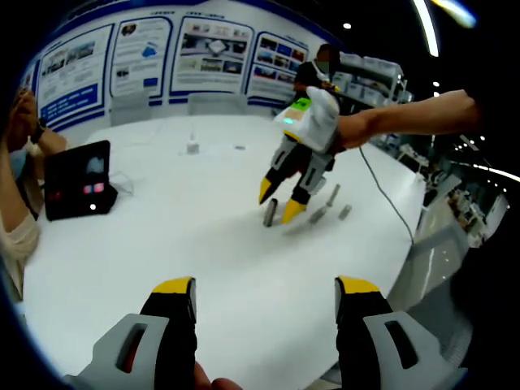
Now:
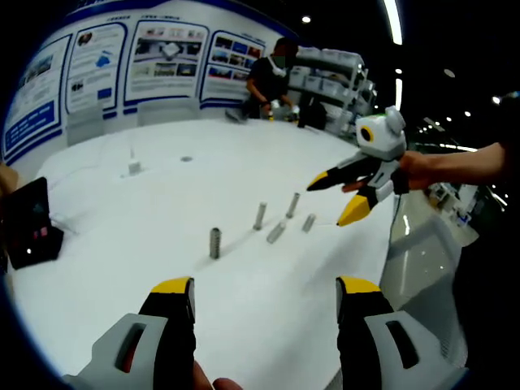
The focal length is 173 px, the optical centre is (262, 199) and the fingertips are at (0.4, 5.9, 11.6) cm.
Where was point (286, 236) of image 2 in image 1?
[324, 220]
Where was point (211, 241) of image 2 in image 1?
[268, 209]
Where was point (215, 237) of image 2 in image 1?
[273, 206]
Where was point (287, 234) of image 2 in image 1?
[325, 219]
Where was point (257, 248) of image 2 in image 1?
[300, 226]
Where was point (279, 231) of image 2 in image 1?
[319, 215]
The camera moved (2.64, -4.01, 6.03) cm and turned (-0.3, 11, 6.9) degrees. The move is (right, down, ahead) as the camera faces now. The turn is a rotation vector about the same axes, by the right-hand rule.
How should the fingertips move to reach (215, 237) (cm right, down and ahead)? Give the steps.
In image 1: (273, 206)
Lens distortion: too large to triangulate
Depth by eye ≈ 21.7 cm
Right of the camera ≈ -6.2 cm
Down from the camera ≈ 5.1 cm
From the fingertips = (right, down, depth) − fingertips = (-6.2, 5.1, 21.7) − (0.4, 5.9, 11.6) = (-6.6, -0.8, 10.1) cm
Between the fingers? no
